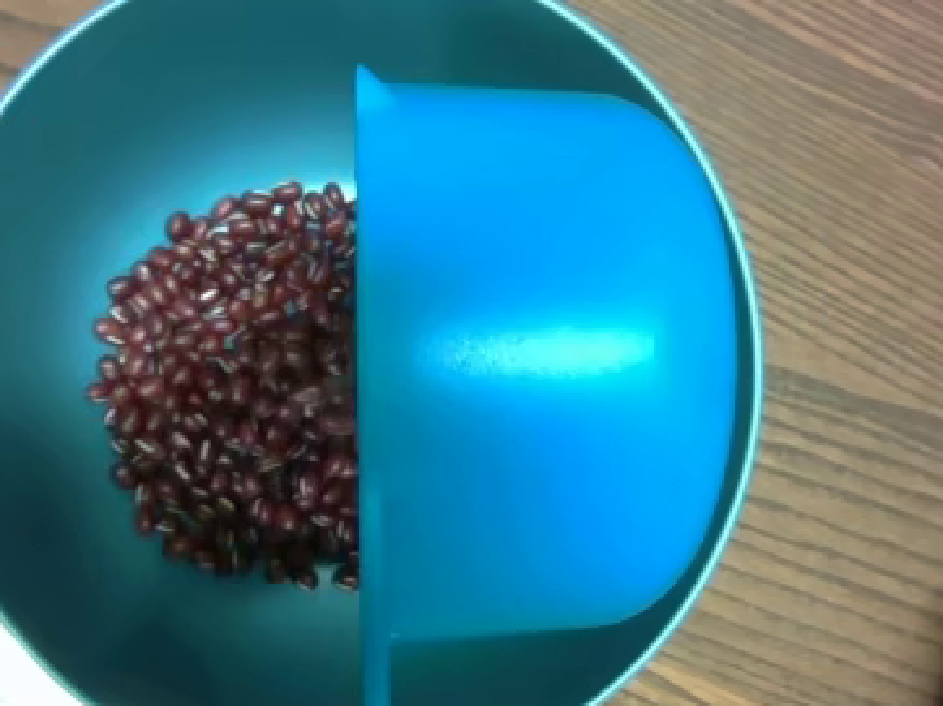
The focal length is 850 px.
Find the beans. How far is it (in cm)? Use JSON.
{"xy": [233, 379], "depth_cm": 21.4}
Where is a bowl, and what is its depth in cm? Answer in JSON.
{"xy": [9, 342], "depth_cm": 18.1}
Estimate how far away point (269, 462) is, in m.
0.215
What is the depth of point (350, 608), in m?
0.225
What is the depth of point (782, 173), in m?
0.287
